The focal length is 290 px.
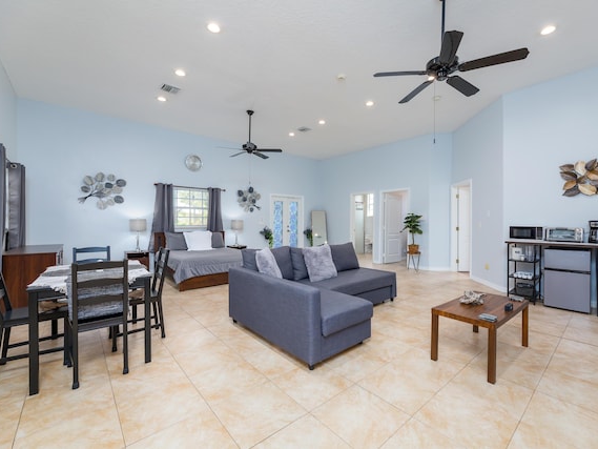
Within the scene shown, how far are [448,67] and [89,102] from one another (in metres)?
5.88

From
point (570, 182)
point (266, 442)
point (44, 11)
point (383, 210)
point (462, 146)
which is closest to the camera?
point (266, 442)

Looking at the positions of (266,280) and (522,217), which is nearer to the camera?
(266,280)

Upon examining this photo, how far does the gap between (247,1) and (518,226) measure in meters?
4.84

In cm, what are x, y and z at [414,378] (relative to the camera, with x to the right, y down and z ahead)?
(93, 123, 224)

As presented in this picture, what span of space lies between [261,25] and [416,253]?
5.83m

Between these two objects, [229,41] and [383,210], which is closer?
[229,41]

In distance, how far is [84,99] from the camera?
521cm

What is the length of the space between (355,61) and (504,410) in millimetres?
3916

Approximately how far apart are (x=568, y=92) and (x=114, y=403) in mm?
6349

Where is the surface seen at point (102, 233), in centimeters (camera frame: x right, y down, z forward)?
(-395, 19, 598)

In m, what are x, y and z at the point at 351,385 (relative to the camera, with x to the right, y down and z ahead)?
(0.41, 1.24, 2.17)

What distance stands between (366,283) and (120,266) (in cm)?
280

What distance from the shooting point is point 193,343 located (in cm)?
299

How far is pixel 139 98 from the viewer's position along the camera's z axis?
16.7 feet

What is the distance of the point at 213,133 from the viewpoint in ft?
22.9

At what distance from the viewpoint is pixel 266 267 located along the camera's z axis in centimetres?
337

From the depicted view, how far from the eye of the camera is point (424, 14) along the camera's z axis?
2.82 meters

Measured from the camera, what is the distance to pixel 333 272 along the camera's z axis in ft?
13.0

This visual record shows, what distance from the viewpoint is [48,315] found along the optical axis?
8.01 feet

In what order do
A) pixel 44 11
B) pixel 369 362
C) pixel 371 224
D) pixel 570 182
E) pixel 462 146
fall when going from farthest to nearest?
1. pixel 371 224
2. pixel 462 146
3. pixel 570 182
4. pixel 44 11
5. pixel 369 362

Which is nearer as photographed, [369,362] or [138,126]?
[369,362]

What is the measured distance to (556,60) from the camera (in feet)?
11.7
